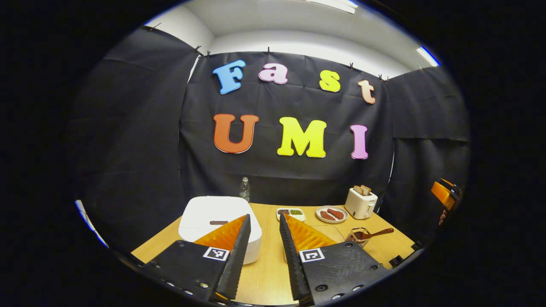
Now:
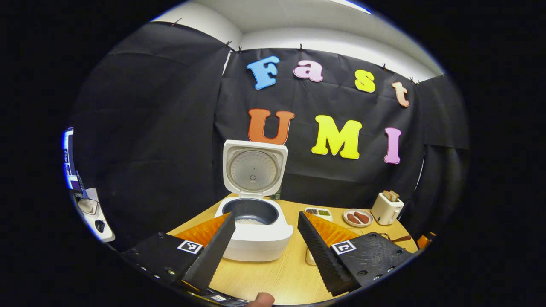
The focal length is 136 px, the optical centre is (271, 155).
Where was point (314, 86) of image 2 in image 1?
[278, 88]
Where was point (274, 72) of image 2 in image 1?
[240, 76]
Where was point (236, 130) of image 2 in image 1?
[202, 136]
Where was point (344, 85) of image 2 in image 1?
[308, 86]
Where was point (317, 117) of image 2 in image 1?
[281, 119]
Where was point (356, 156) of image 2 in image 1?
[323, 154]
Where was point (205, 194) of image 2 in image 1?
[176, 202]
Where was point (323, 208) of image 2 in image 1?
[294, 207]
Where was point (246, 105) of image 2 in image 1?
[211, 111]
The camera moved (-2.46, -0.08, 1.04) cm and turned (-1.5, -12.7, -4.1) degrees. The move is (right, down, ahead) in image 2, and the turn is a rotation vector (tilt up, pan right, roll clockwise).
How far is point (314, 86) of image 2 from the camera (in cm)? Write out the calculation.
Match in image 1: (278, 88)
Lens distortion: too large to triangulate
Depth by eye ~ 80.6 cm
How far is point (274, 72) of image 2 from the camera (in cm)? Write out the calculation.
Match in image 1: (240, 76)
Lens distortion: too large to triangulate
Depth by eye ~ 84.0 cm
